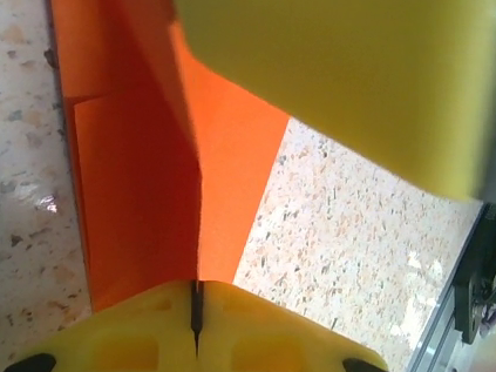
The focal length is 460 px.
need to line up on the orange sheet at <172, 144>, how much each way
Correction is 0.2 inches to the left and 1.1 inches up.
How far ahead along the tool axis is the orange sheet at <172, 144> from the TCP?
0.7 inches or so.
